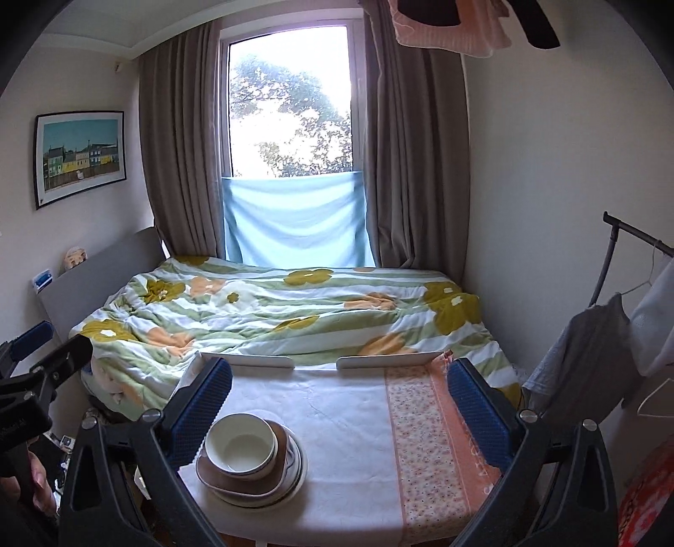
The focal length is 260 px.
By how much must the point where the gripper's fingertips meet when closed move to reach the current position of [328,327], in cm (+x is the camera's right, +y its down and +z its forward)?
(-3.3, 11.8, 82.4)

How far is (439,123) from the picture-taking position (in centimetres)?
117.9

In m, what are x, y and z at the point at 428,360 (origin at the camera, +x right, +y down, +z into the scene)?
(0.226, 0.184, 0.594)

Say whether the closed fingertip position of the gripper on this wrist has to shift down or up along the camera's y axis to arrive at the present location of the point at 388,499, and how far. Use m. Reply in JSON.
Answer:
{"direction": "down", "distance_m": 0.314}

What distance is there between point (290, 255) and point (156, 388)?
1285 mm

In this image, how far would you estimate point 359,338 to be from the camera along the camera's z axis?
3.163ft

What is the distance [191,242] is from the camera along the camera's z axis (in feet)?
5.332

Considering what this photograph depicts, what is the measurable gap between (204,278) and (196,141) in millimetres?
902

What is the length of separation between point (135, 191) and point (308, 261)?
1.381 metres

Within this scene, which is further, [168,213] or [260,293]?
[168,213]

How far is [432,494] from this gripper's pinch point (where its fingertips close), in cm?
39.3

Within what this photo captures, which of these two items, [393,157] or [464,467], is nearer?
[464,467]

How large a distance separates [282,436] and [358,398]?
0.205 meters

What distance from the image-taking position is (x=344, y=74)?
1.283 metres

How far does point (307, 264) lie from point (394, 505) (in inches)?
63.91

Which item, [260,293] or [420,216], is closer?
[260,293]

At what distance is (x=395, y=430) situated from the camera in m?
0.443

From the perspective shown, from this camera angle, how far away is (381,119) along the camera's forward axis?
121.8 cm

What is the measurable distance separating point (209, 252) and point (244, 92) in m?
1.193

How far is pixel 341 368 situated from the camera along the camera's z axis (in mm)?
606

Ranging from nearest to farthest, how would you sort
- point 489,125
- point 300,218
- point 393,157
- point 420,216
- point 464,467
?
1. point 464,467
2. point 489,125
3. point 393,157
4. point 420,216
5. point 300,218

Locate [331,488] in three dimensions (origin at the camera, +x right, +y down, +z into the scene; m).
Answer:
(-0.010, 0.341, 0.338)

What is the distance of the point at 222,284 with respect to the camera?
1394 millimetres

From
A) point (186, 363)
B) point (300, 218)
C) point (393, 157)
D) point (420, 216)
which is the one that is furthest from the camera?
point (300, 218)

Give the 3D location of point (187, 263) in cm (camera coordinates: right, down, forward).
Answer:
(-103.1, -15.8, 156.2)

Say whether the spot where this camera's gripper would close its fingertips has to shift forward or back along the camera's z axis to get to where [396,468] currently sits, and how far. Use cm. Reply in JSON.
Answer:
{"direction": "forward", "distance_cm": 23.6}

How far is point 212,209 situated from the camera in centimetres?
155.5
